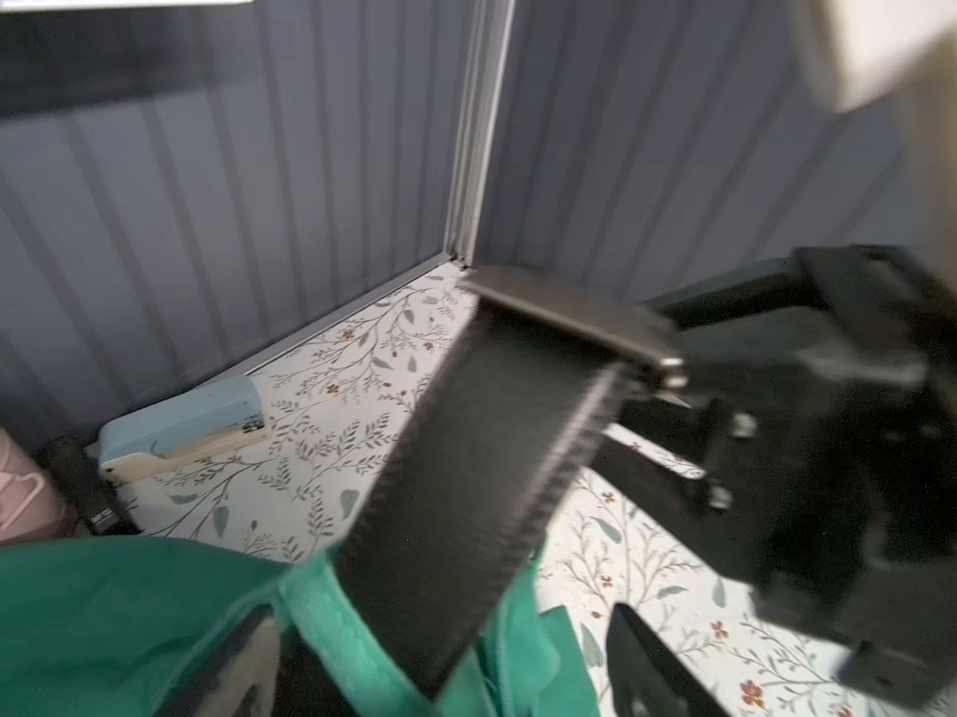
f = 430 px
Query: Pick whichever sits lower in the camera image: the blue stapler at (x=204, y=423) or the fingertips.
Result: the fingertips
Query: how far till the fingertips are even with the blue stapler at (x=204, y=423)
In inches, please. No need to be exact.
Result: about 12 in
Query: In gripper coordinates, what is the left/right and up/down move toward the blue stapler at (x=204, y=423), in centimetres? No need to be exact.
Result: left: 22 cm, then down: 13 cm
